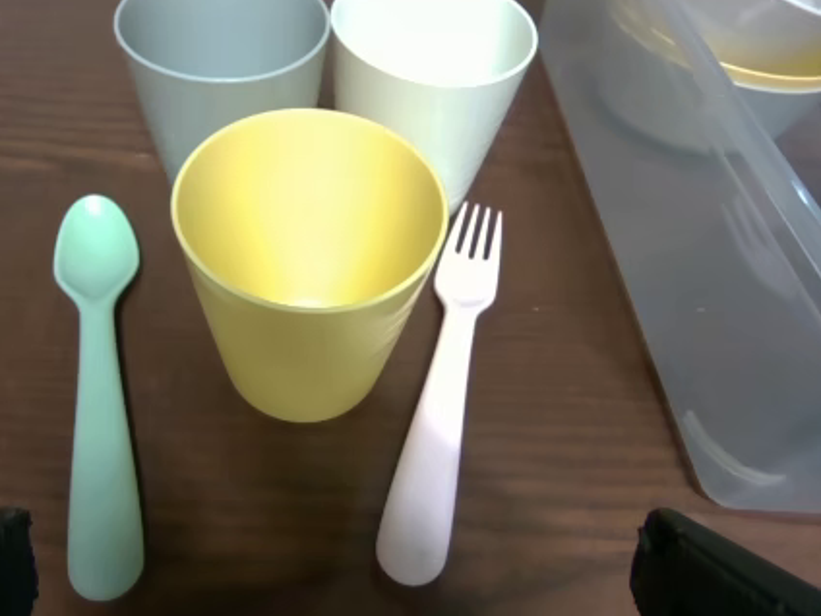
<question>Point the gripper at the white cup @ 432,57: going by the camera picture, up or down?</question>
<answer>Up.</answer>
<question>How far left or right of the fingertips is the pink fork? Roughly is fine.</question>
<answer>Roughly 0.04 metres right for the pink fork.</answer>
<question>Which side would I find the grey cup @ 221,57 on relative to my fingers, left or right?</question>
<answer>Hmm, left.</answer>
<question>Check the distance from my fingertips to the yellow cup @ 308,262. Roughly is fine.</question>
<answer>It's 0.15 metres.</answer>
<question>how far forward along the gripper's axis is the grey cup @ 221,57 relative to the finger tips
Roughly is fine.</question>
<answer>The grey cup @ 221,57: 0.21 metres.</answer>
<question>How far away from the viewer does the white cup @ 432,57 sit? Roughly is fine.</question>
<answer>0.26 metres.</answer>
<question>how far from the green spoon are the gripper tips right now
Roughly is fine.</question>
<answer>Approximately 0.14 metres.</answer>
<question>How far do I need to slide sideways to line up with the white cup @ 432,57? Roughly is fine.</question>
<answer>Close to 0.05 metres right.</answer>
